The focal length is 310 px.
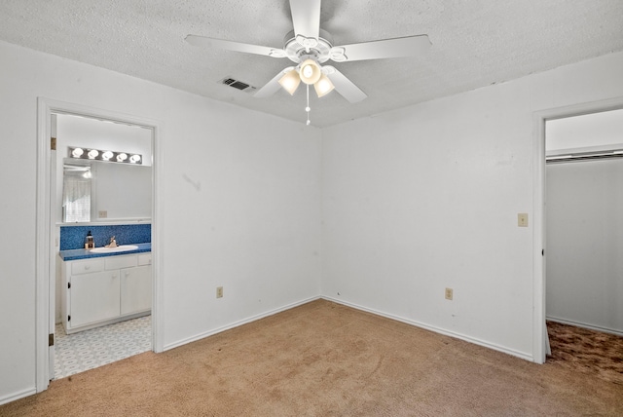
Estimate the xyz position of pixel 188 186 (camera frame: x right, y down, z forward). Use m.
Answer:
(-1.15, -0.20, 2.93)

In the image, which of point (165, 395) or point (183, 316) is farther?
point (183, 316)

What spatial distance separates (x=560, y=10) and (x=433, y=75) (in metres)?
0.93

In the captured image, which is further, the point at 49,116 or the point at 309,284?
the point at 309,284

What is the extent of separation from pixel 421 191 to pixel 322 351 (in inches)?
72.6

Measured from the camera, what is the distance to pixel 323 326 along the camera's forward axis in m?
3.27

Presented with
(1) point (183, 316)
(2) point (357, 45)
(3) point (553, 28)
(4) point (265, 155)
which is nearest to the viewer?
(2) point (357, 45)

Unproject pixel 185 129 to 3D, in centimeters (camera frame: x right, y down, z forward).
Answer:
(-116, -73, 289)

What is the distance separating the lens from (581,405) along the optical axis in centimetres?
197

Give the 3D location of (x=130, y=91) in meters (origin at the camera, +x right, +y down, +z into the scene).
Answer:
(-1.47, -0.95, 2.55)

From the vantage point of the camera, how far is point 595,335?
119 inches

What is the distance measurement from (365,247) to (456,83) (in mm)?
1982

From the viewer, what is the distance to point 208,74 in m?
2.52

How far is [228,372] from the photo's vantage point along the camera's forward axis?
238cm

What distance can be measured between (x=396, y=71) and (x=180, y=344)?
9.77 ft

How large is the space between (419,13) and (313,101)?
1590mm

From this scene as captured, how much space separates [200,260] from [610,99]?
353 cm

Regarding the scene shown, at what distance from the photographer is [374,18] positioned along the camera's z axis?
176 cm

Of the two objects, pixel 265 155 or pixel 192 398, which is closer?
pixel 192 398

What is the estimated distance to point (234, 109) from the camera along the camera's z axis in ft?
10.8

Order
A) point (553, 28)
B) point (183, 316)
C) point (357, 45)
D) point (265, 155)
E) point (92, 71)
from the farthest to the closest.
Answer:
point (265, 155)
point (183, 316)
point (92, 71)
point (553, 28)
point (357, 45)

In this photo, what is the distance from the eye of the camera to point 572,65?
2.37 m

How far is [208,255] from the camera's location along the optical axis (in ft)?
10.1
